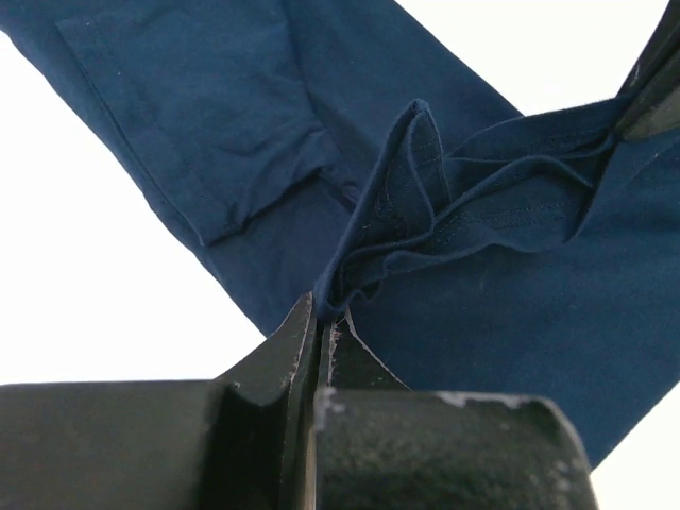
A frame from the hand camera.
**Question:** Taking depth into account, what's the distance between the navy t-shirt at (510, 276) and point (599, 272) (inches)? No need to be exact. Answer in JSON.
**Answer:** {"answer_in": 2}

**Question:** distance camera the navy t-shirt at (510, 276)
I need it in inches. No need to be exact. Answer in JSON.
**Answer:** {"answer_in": 9}

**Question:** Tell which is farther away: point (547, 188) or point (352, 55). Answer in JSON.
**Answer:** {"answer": "point (352, 55)"}

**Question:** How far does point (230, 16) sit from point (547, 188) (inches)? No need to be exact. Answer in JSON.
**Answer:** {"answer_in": 9}

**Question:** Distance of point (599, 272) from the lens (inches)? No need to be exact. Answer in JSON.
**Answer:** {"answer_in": 9}

